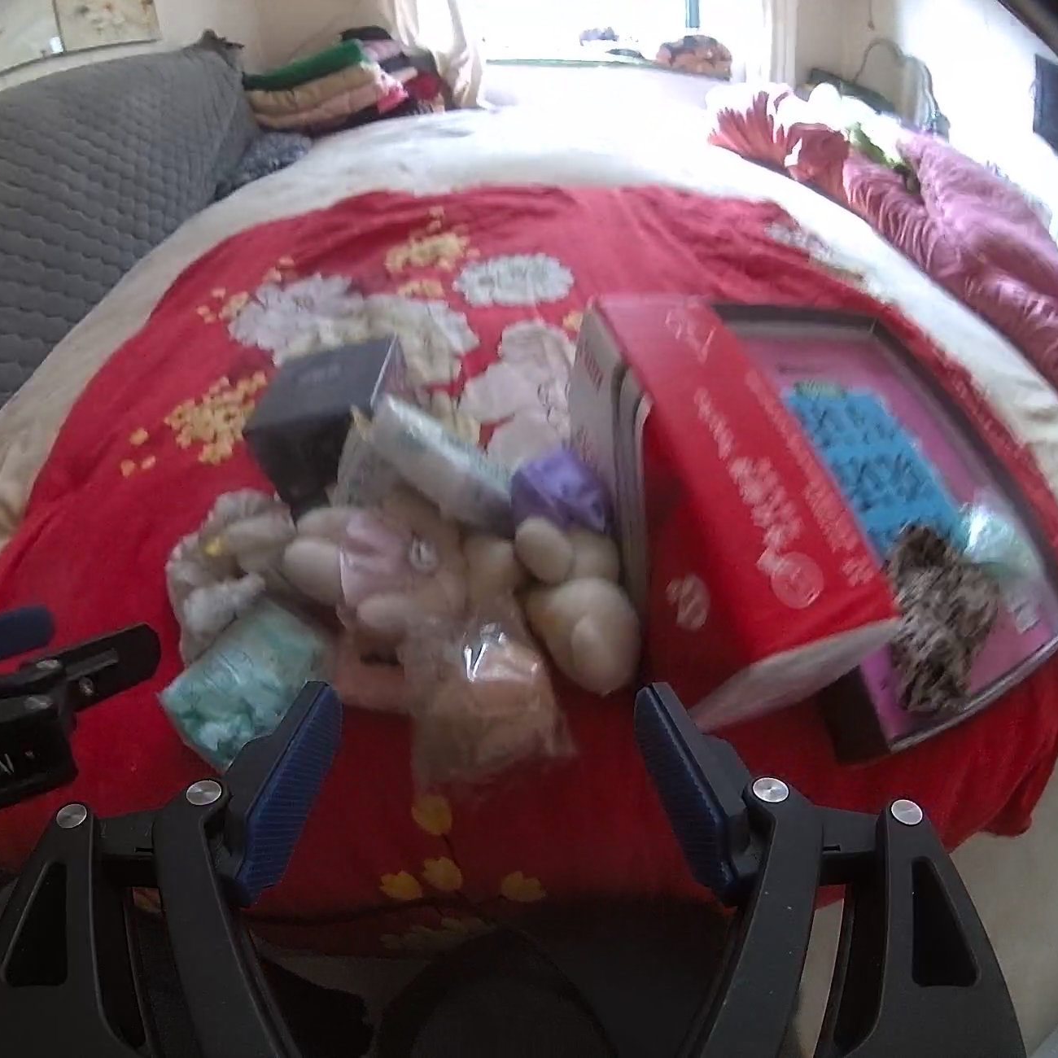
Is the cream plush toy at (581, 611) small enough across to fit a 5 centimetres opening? Yes.
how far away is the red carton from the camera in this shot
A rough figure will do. Approximately 13 centimetres.
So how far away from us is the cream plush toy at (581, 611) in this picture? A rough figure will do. 17 centimetres, roughly.
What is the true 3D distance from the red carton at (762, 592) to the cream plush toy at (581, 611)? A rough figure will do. Estimated: 6 centimetres.
